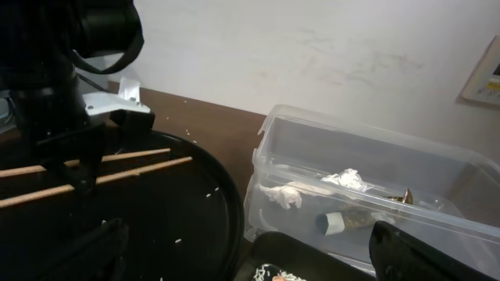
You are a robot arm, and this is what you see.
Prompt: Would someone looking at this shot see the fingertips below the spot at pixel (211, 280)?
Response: No

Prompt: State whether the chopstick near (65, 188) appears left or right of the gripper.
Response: Left

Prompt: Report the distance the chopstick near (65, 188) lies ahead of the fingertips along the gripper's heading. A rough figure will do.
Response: 18 centimetres

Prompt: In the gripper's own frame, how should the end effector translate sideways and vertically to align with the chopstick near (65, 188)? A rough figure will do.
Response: 23 centimetres left; 11 centimetres down

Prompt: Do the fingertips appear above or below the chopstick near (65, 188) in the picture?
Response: Below

